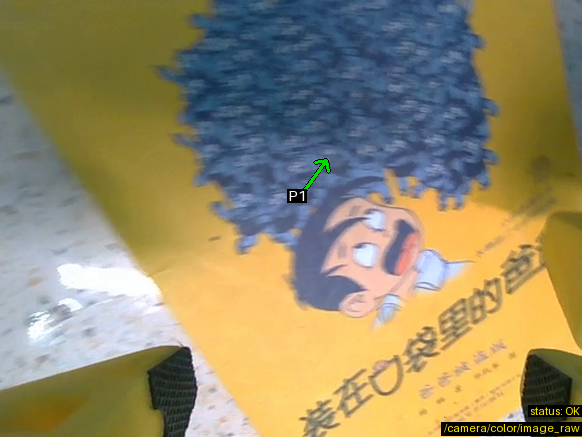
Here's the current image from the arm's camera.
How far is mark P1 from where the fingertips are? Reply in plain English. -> Measured from the fingertips, mark P1 is 63 mm away.
